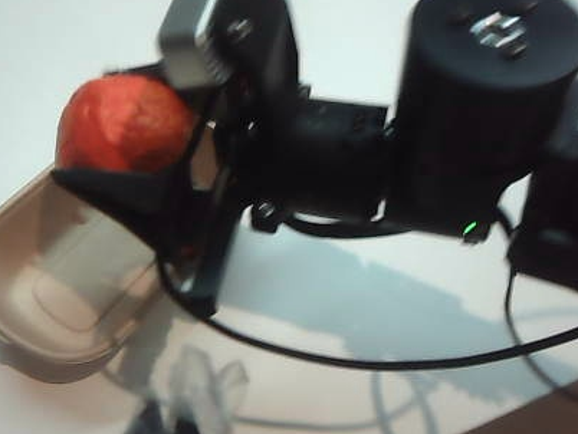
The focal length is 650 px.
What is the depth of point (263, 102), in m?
0.279
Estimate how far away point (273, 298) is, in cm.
43.5
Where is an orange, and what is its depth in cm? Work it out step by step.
Position in the image: (122, 124)
Endpoints: (123, 172), (129, 73)
Size in the image = sqrt((129 - 123)**2 + (172 - 73)**2) = 99 px
Real size ~ 5.2 cm
Distance = focal length * real size / size in the image = 650 * 5.2 / 99 = 34.1 cm
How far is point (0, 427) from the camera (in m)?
0.380
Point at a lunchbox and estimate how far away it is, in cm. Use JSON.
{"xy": [36, 301], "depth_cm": 41.7}
